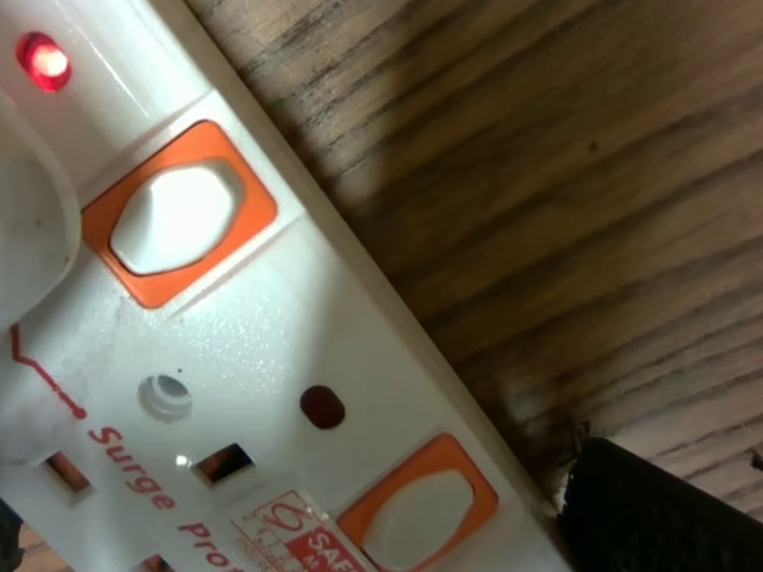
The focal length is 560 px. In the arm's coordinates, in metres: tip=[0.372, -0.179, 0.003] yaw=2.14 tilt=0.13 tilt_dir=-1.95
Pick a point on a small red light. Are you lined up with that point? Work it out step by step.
Small red light: pixel (43, 58)
Going straight down, the gripper lands at: (304, 465)
Error right in the image ≈ -0.030 m
Error up in the image ≈ 0.065 m
Image right, in the arm's axes = (cos(yaw), sin(yaw)) = (cos(2.14), sin(2.14)) = (-0.539, 0.842)
Image up, in the arm's axes = (-sin(yaw), cos(yaw)) = (-0.842, -0.539)
Move = error right · image right + error up · image up = -0.030 · (-0.539, 0.842) + 0.065 · (-0.842, -0.539) = (-0.039, -0.060) m
Goal = tip + move = (0.372, -0.179) + (-0.039, -0.060) = (0.333, -0.239) m
Distance to move = √((-0.039)² + (-0.060)²) = 0.072 m
Lined up (within 0.02 m)? 0.072 ≥ 0.02, so no
